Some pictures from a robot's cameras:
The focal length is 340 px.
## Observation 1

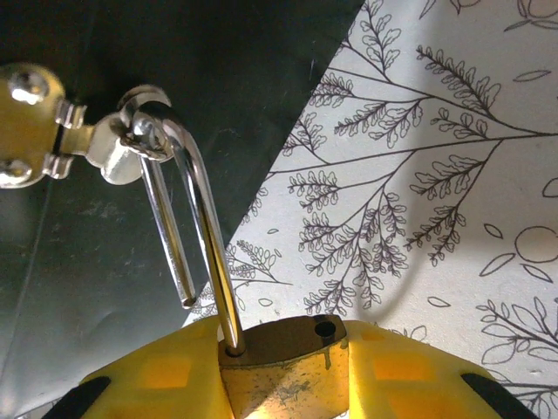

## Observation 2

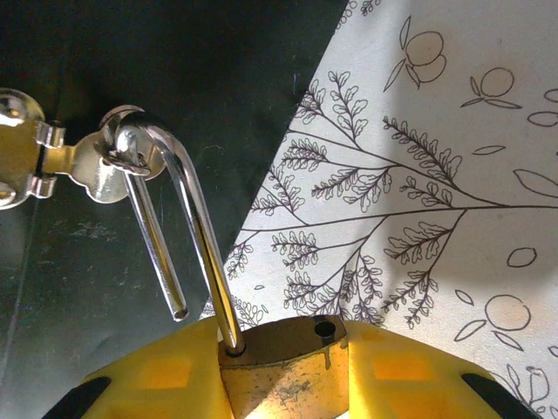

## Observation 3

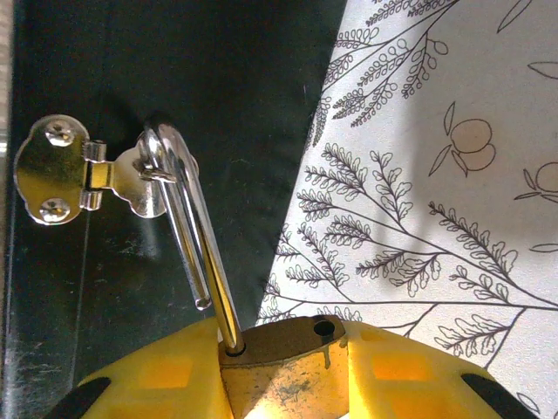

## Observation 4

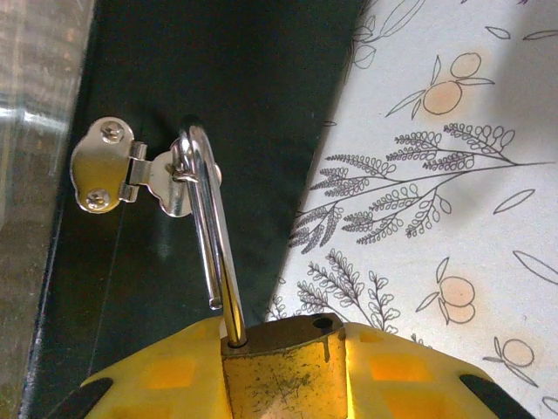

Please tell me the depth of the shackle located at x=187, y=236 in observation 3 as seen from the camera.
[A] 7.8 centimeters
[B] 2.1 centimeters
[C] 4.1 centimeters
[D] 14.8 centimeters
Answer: [A] 7.8 centimeters
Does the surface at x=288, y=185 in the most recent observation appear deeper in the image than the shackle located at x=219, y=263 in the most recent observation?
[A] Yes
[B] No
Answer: [A] Yes
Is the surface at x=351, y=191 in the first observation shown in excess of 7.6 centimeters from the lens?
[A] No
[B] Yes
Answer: [B] Yes
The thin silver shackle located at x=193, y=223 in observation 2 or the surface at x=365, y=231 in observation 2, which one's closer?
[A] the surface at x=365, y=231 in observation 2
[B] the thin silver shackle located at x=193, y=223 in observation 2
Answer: [B] the thin silver shackle located at x=193, y=223 in observation 2
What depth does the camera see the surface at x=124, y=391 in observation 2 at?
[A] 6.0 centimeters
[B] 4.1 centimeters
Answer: [A] 6.0 centimeters
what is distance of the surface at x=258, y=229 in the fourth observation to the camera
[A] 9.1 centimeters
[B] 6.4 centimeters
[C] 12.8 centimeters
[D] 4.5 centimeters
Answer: [C] 12.8 centimeters
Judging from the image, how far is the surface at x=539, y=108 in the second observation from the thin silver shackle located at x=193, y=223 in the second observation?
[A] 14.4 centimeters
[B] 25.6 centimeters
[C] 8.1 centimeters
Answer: [C] 8.1 centimeters
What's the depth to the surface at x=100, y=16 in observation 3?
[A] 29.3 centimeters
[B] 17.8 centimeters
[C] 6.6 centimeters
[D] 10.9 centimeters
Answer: [C] 6.6 centimeters
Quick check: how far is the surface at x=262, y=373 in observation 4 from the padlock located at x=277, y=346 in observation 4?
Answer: 0.6 centimeters.
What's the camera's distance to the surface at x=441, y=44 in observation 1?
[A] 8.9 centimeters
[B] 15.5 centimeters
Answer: [A] 8.9 centimeters
